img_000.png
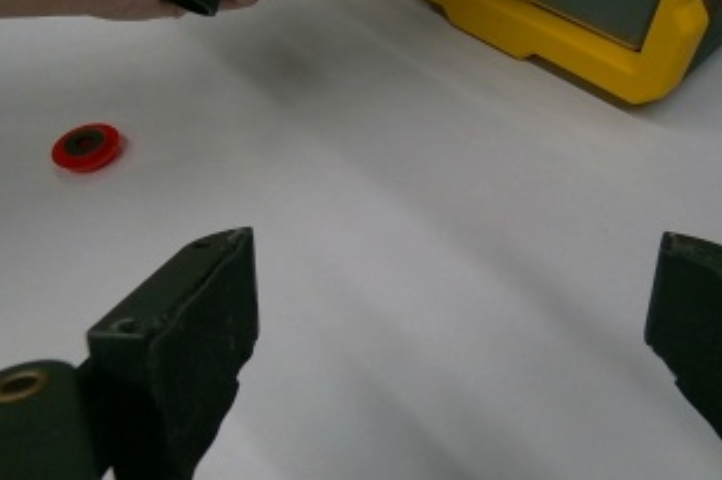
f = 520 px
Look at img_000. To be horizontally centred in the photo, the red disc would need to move right.
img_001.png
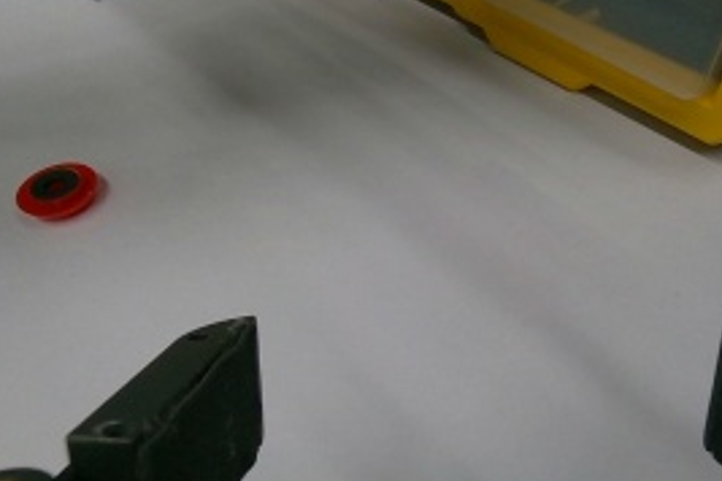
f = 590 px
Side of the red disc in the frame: left.
